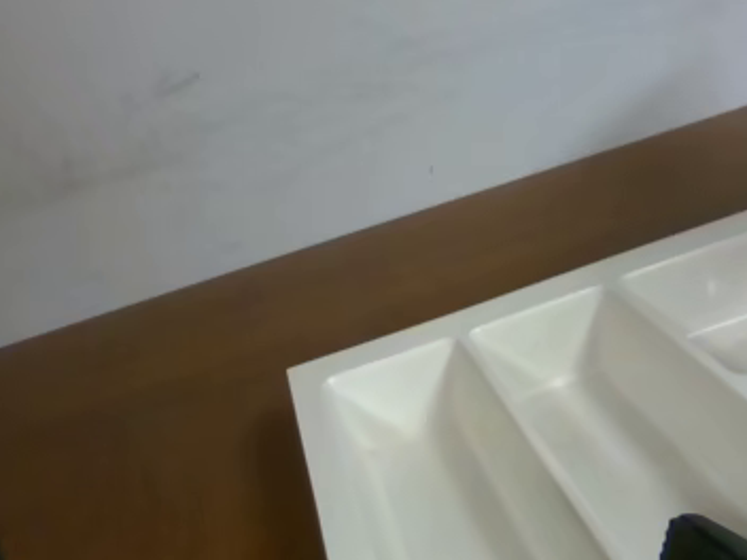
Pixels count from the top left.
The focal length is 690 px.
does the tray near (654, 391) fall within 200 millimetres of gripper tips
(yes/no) no
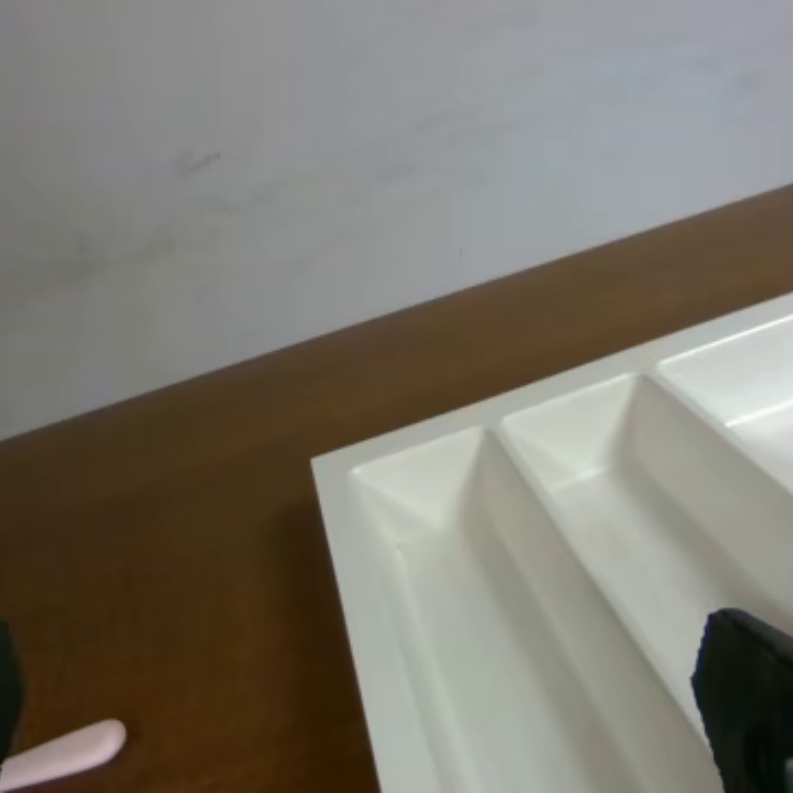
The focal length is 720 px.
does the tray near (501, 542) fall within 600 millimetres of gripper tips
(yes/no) yes
